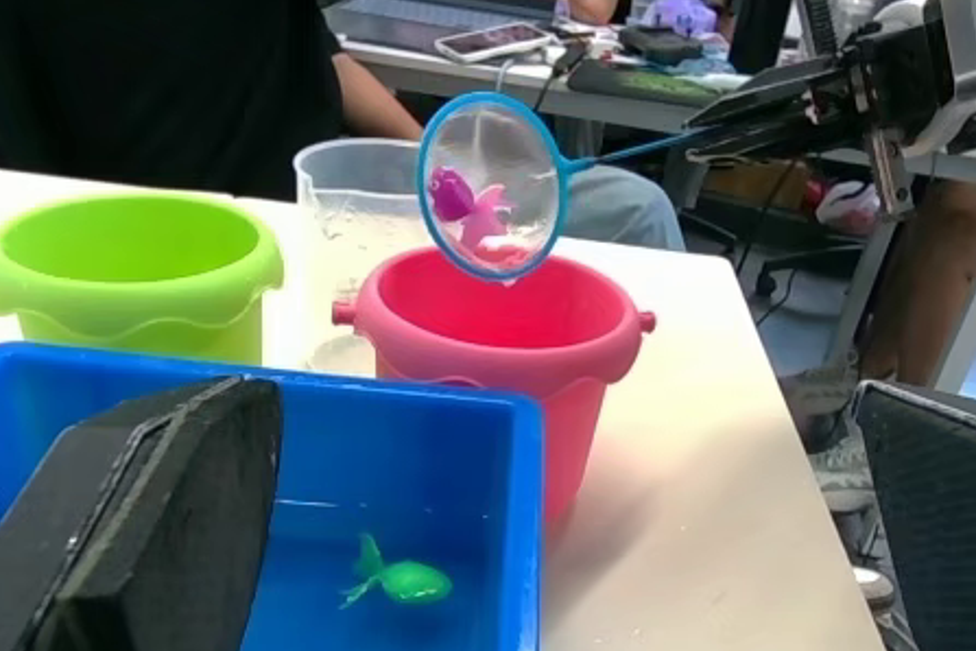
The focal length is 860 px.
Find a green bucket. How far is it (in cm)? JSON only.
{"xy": [182, 298], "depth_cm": 32.9}
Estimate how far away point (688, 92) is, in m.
1.126
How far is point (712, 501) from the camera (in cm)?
40.6
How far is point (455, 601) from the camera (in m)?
0.304
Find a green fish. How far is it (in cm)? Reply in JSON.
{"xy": [409, 582], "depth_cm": 29.9}
